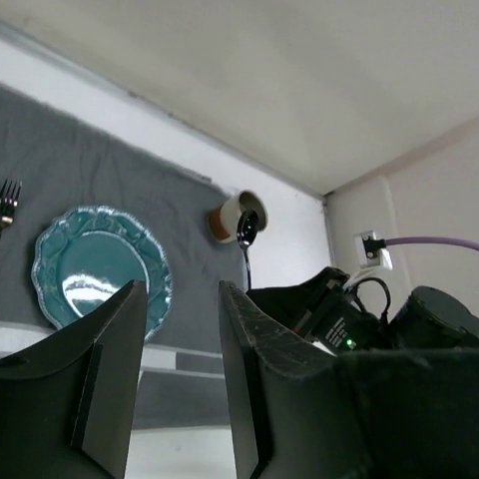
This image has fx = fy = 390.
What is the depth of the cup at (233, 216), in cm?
68.6
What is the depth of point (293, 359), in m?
0.07
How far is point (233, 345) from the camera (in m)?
0.10
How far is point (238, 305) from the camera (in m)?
0.11
